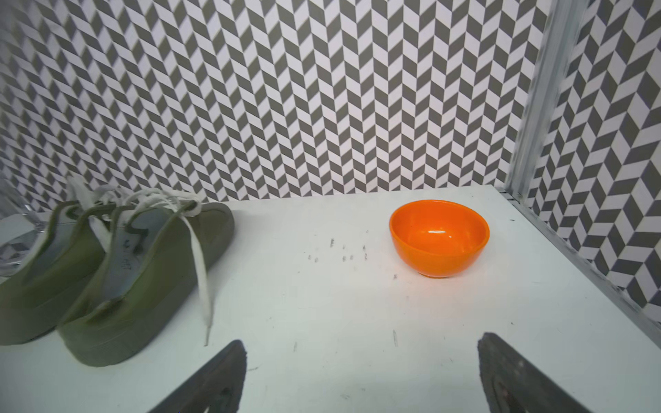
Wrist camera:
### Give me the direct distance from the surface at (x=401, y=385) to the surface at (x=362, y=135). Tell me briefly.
Just about 38.1 centimetres.

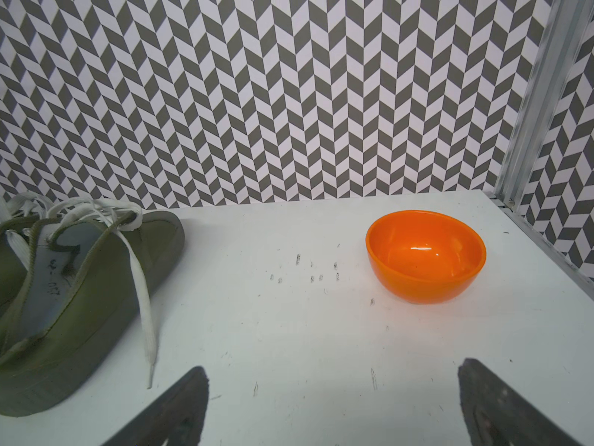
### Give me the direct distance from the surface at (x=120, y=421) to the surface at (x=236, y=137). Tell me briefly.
Just about 37.5 centimetres.

